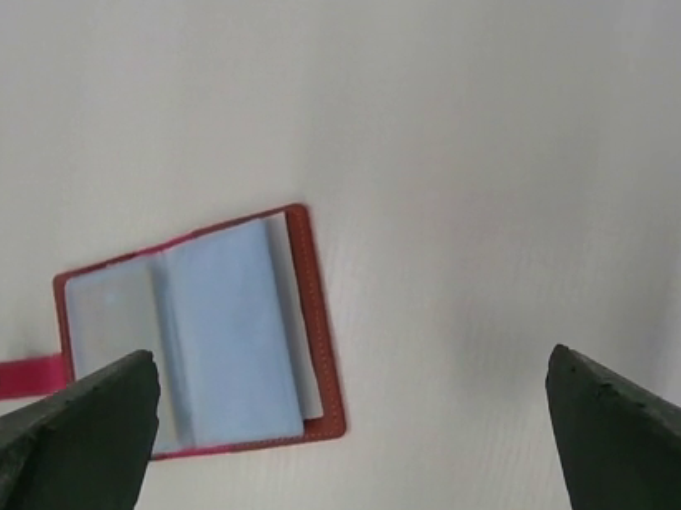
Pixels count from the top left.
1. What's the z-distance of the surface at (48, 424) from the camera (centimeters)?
9.8cm
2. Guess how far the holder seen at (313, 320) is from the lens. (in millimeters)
284mm
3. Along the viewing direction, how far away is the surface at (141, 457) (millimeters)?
135mm
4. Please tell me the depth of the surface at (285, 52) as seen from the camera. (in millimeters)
301mm
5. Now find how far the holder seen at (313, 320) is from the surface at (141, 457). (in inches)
6.0in
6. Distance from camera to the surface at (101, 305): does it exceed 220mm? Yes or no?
yes
